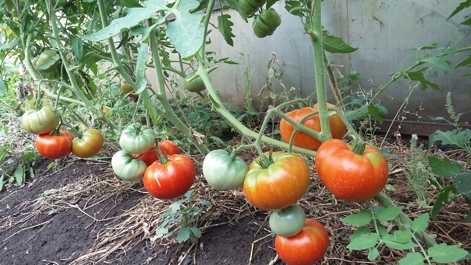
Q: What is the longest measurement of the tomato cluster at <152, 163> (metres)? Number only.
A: 0.145
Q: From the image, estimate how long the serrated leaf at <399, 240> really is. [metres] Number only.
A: 0.043
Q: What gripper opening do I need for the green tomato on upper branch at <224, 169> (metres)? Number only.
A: 0.061
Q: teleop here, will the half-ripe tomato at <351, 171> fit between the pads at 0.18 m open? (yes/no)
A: yes
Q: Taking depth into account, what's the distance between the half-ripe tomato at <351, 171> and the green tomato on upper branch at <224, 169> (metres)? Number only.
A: 0.164
